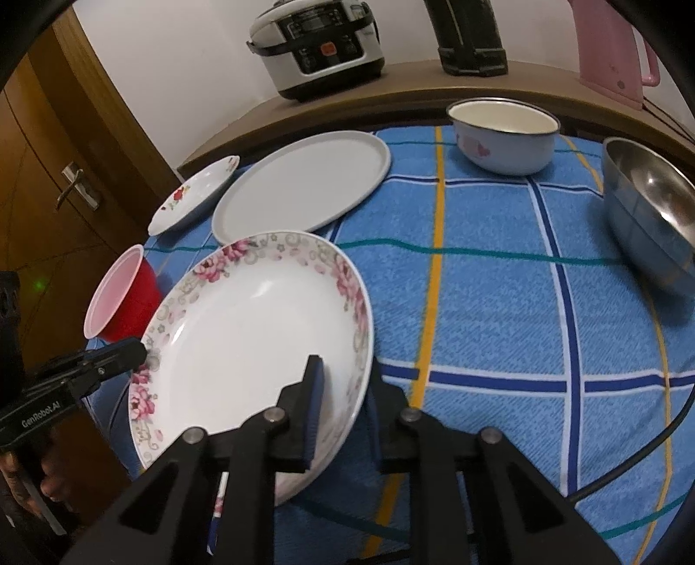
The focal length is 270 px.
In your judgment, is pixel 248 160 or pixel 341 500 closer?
pixel 341 500

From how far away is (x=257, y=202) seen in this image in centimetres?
26.5

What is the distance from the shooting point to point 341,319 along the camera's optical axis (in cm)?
13.6

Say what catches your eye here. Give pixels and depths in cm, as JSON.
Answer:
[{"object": "enamel bowl", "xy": [504, 134], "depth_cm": 13.5}, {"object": "blue checked tablecloth", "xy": [499, 313], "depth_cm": 11.9}]

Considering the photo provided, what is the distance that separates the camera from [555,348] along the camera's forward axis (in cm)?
9.7

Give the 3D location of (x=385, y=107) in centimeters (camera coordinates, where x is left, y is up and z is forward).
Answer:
(-5.9, 24.3, 27.5)

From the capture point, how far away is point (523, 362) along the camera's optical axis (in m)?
0.101

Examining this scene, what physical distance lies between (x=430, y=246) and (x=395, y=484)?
0.134 meters

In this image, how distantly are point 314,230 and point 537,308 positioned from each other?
0.166m

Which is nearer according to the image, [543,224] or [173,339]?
[543,224]

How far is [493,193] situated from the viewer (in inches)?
6.53

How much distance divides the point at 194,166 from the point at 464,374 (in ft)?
1.895

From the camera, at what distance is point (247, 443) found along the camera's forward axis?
63 mm

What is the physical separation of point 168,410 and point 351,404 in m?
0.135

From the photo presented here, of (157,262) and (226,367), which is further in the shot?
(157,262)

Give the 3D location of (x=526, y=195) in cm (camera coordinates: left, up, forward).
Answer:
(-14.1, 7.6, 15.4)

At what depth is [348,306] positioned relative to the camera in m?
0.133

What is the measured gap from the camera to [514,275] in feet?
0.416
